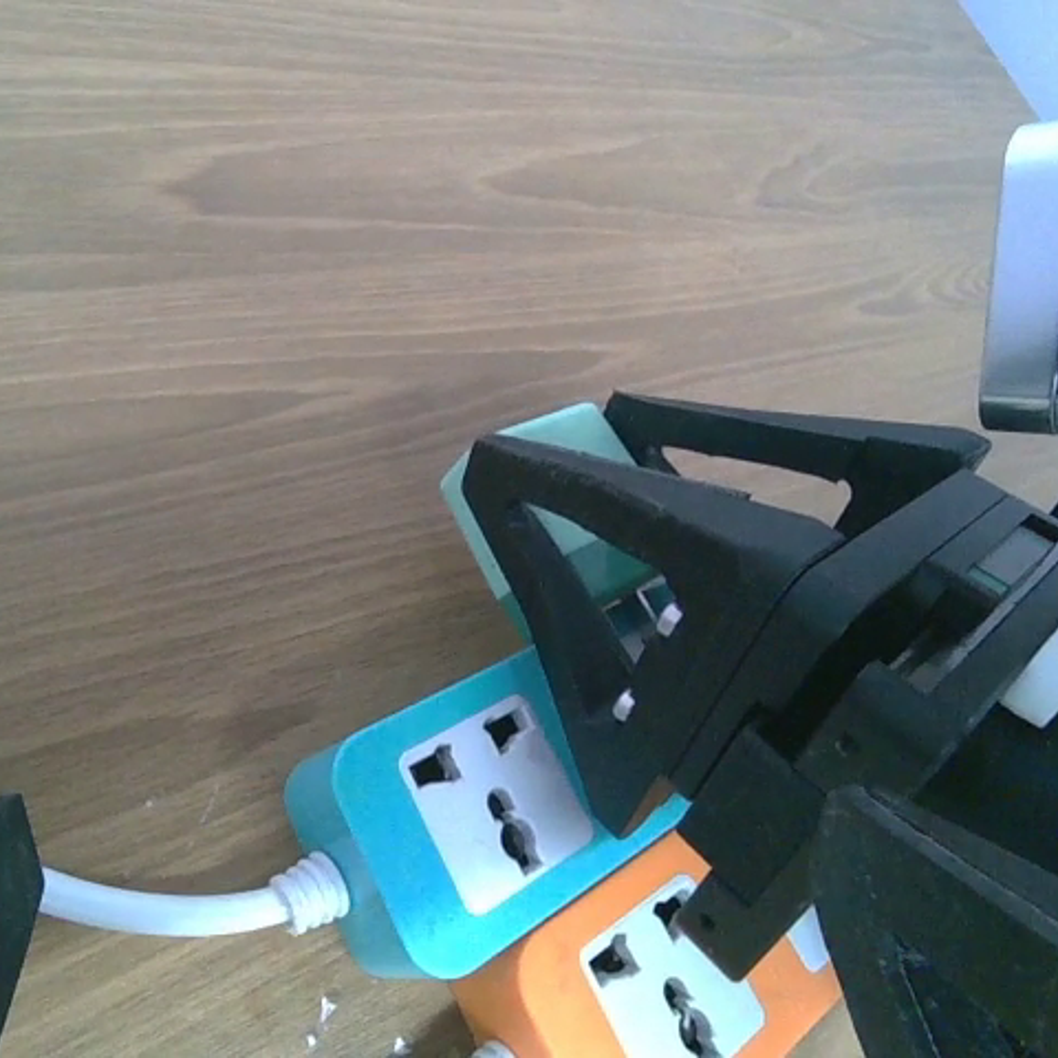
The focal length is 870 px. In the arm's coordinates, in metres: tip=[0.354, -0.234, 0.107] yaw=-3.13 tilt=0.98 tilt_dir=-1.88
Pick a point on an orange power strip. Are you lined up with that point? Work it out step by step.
Orange power strip: pixel (532, 1001)
Spot straight below the gripper: (240, 901)
Gap right in the image ≈ 0.052 m
Gap up in the image ≈ -0.019 m
Image right, in the arm's axes = (cos(yaw), sin(yaw)) = (cos(-3.13), sin(-3.13)) = (-1.000, -0.012)
Image up, in the arm's axes = (-sin(yaw), cos(yaw)) = (0.012, -1.000)
Move = gap right × image right + gap up × image up = 0.052 × (-1.000, -0.012) + (-0.019) × (0.012, -1.000) = (-0.052, 0.018) m
New position = tip + move = (0.354, -0.234) + (-0.052, 0.018) = (0.302, -0.216) m
Length of the move = √((-0.052)² + 0.018²) = 0.055 m
Lined up (within 0.02 m)? 0.055 ≥ 0.02, so no
